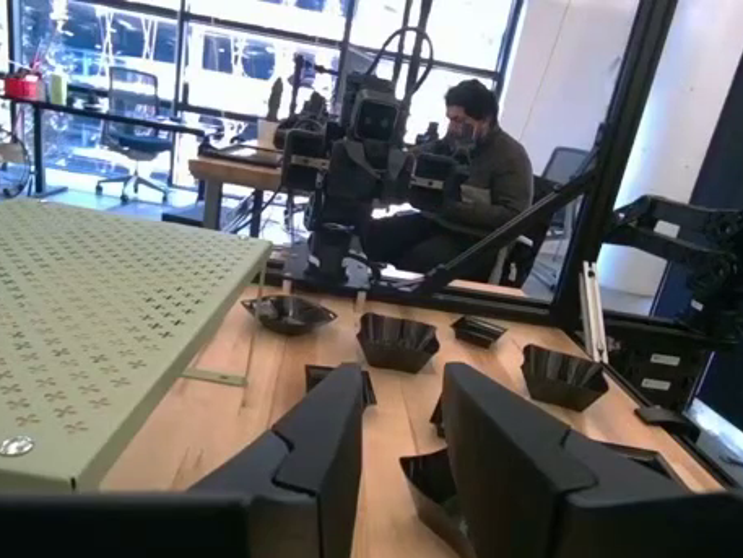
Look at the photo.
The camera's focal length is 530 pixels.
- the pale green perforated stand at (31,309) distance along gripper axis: 13 centimeters
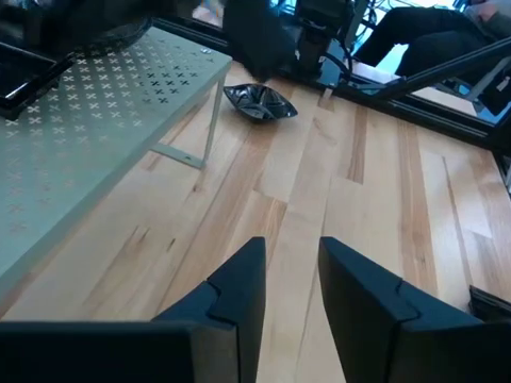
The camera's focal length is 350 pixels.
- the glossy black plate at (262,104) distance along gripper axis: 41 centimeters
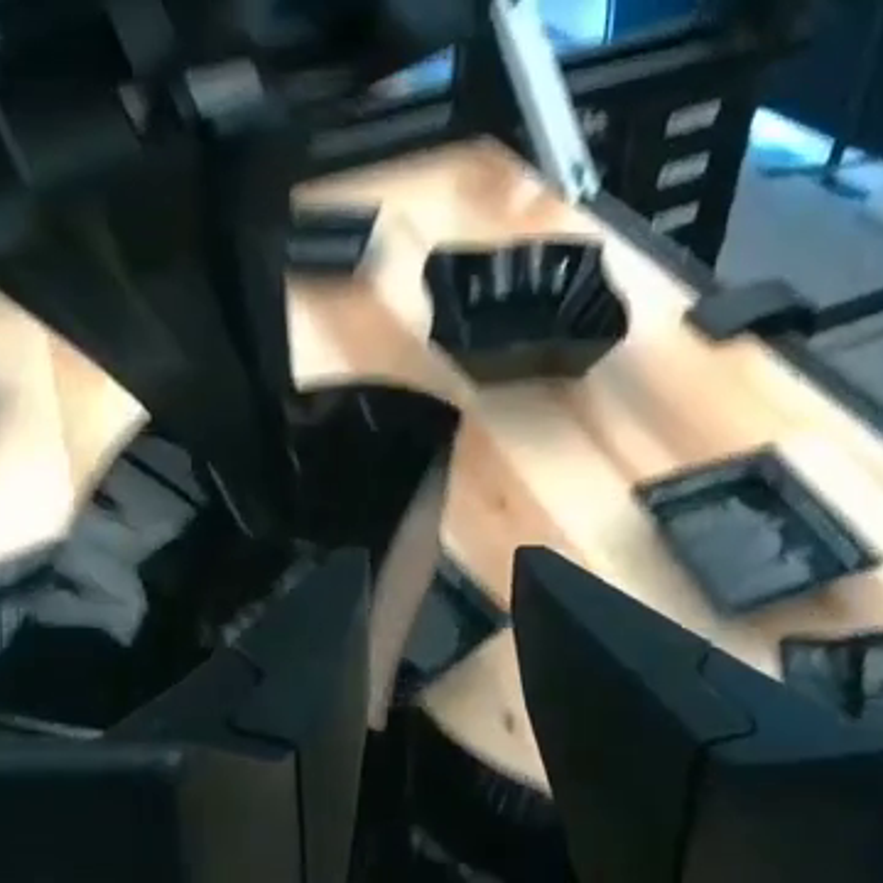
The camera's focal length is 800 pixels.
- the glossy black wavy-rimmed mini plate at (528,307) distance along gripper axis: 27 centimeters
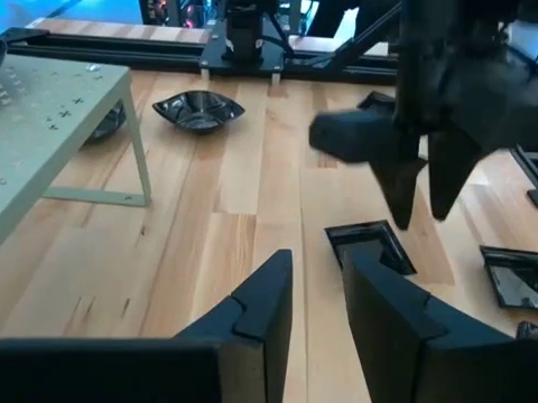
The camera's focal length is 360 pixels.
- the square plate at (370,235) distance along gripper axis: 21 centimeters
